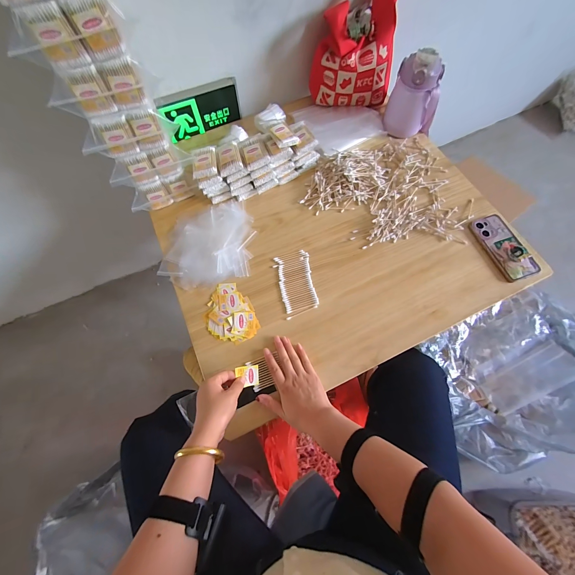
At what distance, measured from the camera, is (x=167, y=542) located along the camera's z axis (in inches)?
11.38

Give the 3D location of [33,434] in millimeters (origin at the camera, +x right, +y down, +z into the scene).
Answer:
(-913, 530, 969)

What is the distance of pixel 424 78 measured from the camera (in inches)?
24.51

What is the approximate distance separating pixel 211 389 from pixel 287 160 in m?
0.54

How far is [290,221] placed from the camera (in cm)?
66.5

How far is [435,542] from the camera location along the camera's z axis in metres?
0.26

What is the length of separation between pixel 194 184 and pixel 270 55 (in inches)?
16.09

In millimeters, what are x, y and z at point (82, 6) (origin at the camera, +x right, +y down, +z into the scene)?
(-287, -394, 378)

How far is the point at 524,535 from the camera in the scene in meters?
0.79

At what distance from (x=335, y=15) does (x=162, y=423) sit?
39.54 inches

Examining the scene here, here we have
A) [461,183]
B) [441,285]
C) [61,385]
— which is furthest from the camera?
[61,385]

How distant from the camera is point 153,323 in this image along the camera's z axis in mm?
1094

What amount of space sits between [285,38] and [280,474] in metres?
1.15

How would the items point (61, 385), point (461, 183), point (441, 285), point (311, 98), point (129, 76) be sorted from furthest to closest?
point (61, 385) > point (311, 98) > point (461, 183) > point (441, 285) > point (129, 76)

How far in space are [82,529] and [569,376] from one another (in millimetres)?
1500

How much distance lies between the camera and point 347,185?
67.1cm

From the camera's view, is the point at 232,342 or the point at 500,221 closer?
the point at 232,342

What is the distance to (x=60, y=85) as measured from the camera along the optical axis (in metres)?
0.43

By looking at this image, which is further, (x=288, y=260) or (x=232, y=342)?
(x=288, y=260)

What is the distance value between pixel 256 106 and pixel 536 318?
1.15 m

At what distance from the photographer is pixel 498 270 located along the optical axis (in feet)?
1.95

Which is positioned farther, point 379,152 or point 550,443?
point 550,443

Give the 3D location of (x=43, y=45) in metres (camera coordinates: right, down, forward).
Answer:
(-0.356, -0.353, 0.392)
